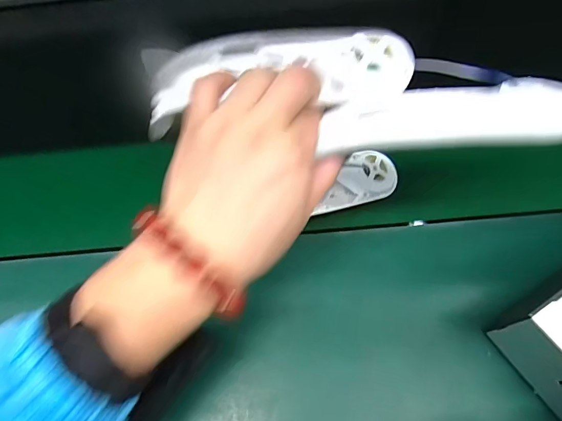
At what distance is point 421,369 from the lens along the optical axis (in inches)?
13.04

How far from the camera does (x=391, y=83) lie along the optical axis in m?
0.257

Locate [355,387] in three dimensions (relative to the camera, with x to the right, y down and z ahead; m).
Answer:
(0.065, 0.153, 0.334)

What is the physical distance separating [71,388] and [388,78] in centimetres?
25.4

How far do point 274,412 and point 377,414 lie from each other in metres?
0.087

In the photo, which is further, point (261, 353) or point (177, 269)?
point (261, 353)

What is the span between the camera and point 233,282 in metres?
0.205

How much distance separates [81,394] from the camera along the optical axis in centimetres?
19.2

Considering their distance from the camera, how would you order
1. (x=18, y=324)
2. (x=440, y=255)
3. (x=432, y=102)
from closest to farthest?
(x=18, y=324)
(x=432, y=102)
(x=440, y=255)

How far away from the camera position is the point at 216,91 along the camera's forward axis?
0.225 m

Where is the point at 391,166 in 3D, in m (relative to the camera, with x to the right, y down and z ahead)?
(0.111, -0.045, 0.391)

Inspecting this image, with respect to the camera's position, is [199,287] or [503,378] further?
[503,378]

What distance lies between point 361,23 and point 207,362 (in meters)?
0.793

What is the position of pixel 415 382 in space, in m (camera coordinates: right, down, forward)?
(0.114, 0.146, 0.328)

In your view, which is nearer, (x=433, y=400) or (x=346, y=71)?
(x=346, y=71)

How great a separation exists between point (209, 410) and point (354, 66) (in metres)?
0.290

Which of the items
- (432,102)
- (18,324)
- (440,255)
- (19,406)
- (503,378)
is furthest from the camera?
(440,255)

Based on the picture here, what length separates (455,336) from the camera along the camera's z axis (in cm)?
33.3

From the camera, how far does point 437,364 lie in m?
0.329

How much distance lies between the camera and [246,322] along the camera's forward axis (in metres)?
0.351

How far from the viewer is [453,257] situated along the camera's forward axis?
373 mm

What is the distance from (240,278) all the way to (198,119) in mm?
93

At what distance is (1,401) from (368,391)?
26.4cm
